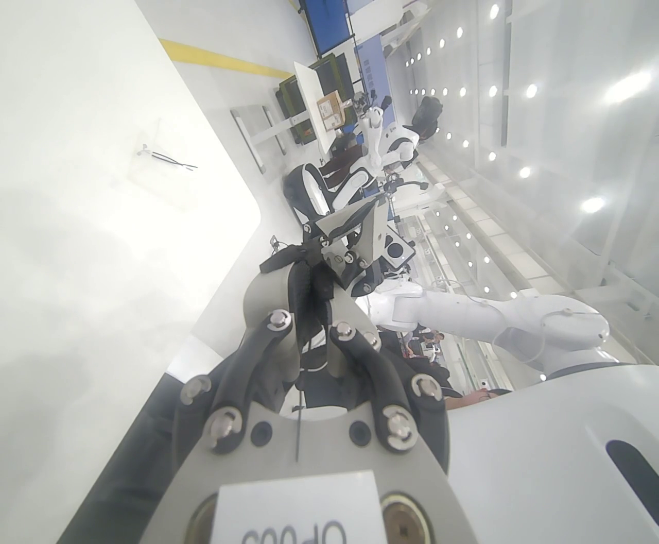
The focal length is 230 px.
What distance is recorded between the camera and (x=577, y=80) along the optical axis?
3.25 meters

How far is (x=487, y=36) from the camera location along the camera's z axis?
13.783ft

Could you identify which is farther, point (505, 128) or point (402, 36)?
point (402, 36)

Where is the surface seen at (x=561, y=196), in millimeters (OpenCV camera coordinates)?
(4137, -1239, 3873)

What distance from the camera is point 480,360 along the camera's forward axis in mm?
4195

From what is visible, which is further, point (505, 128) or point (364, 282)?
point (505, 128)

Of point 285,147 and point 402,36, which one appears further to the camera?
point 402,36

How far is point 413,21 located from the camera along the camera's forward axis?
5.22m

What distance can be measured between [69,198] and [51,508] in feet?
0.93

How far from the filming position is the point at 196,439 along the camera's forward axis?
6.2 centimetres

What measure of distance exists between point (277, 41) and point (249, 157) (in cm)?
266.7

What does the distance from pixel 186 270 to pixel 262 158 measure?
6.707ft

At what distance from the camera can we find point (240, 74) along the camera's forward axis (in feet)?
6.86

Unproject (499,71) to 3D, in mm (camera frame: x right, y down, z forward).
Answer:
(3382, -3683, 4257)

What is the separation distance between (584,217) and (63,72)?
5.69 m

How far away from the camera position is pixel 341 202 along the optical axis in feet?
7.83

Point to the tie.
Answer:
[299,427]

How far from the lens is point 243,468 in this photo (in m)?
0.05
